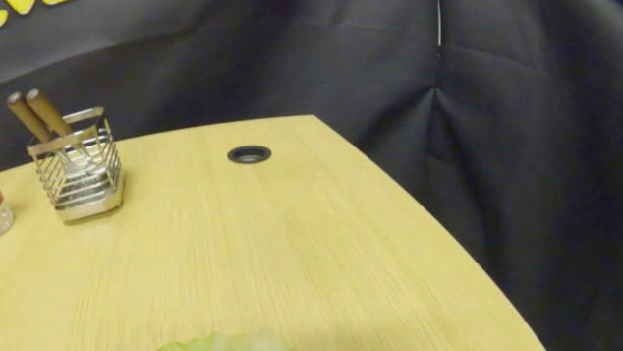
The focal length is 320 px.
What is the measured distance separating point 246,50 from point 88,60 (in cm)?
32.5

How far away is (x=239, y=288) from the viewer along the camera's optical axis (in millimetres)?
201

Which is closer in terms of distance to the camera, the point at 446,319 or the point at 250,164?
the point at 446,319

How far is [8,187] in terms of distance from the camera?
340 mm

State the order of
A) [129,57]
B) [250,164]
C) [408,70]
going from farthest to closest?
[408,70] > [129,57] > [250,164]

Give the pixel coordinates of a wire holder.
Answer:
(80, 169)

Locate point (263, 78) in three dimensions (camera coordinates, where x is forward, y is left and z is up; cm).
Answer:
(65.8, 9.4, 24.8)

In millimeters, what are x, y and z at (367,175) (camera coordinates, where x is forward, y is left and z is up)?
(383, -68, 2)

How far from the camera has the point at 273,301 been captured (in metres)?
0.193

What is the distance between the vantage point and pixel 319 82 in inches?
27.31

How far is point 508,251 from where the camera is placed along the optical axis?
0.554m

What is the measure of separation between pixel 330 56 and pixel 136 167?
495 millimetres

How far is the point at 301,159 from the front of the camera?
416mm

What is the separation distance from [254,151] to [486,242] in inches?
20.96

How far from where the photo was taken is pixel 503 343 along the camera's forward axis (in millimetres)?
160

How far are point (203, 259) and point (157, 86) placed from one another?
1.659 feet

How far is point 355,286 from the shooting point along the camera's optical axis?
21.0 cm

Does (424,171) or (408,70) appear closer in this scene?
(408,70)
